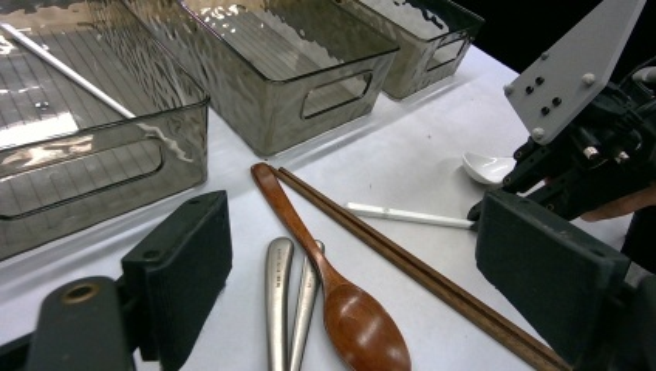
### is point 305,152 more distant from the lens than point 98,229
yep

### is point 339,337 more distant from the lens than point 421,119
nope

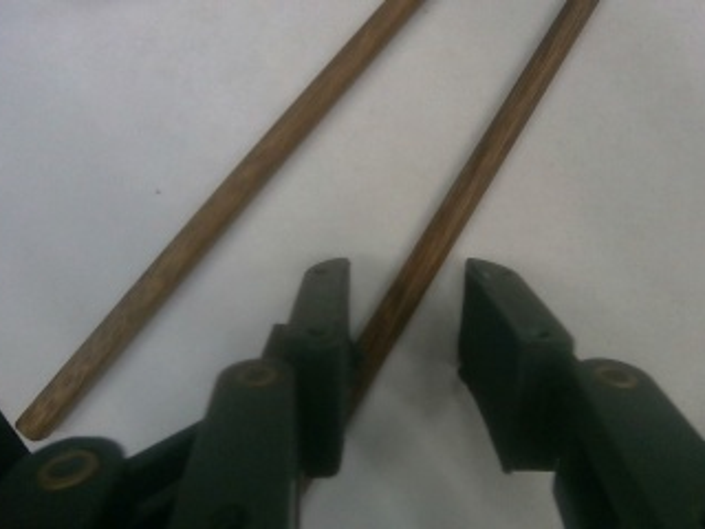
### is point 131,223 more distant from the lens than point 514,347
yep

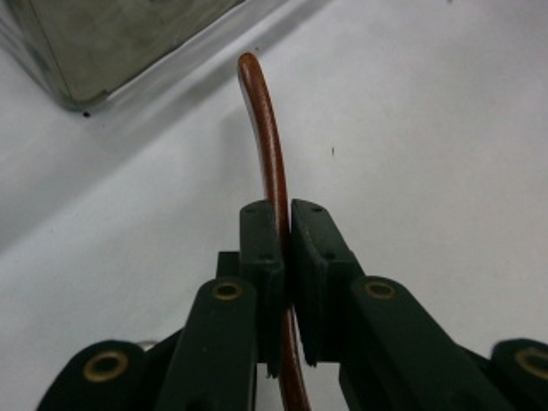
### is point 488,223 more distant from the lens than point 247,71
yep

